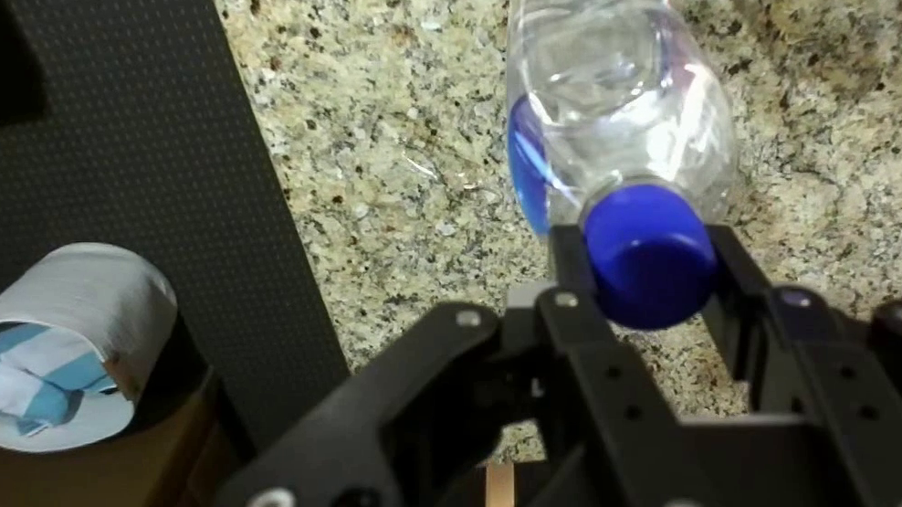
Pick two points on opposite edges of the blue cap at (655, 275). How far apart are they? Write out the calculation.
Physical size ≈ 3.5 cm
Edge pixels: (636, 185), (667, 326)
Size in pixels = √((667 − 636)² + (326 − 185)²) = 144 px
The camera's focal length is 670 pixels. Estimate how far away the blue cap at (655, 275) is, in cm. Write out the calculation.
Depth = focal length × physical size ÷ size in pixels = 670 × 3.5 ÷ 144 = 16.3 cm
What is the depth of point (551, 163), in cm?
19.2
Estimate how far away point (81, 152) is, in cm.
152.0
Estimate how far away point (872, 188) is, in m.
0.478
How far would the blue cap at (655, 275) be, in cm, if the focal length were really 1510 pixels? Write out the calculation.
Depth = focal length × physical size ÷ size in pixels = 1510 × 3.5 ÷ 144 = 36.7 cm
